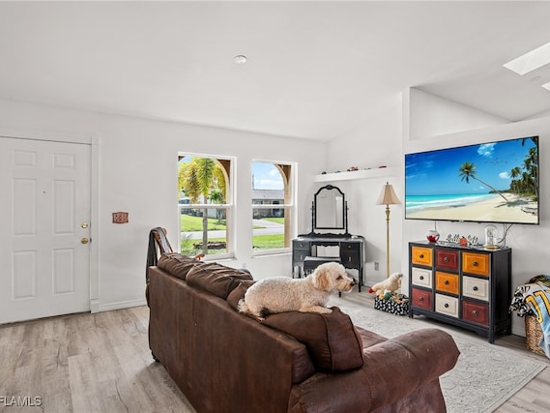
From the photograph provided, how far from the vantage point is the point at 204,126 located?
188 inches

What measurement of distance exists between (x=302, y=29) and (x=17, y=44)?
2.35 metres

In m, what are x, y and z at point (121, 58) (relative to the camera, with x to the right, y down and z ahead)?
(-1.40, -1.35, 3.14)

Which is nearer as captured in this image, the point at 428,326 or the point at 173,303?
the point at 173,303

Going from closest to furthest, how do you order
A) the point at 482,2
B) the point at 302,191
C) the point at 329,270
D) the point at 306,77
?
the point at 329,270 < the point at 482,2 < the point at 306,77 < the point at 302,191

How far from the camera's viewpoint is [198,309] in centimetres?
191

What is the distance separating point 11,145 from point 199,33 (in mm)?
2392

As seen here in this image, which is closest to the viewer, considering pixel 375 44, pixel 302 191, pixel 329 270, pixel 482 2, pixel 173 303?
pixel 329 270

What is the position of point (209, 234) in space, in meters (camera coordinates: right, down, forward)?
(-0.96, 0.41, 5.02)

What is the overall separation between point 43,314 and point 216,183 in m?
2.61

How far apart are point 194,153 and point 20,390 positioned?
3172 millimetres

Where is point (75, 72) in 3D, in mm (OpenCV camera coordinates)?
(-1886, -1275, 3272)

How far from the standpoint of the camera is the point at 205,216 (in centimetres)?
497

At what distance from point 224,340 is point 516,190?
3045mm

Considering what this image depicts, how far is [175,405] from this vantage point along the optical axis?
2.17 metres

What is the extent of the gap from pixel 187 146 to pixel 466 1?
3.47 metres

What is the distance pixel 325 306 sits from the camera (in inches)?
58.5

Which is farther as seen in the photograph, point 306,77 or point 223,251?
point 223,251

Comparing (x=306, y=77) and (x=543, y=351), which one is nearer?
(x=543, y=351)

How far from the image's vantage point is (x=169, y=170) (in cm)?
453

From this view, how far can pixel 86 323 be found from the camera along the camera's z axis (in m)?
3.67

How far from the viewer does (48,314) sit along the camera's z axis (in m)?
3.84

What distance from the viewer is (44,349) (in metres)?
3.02
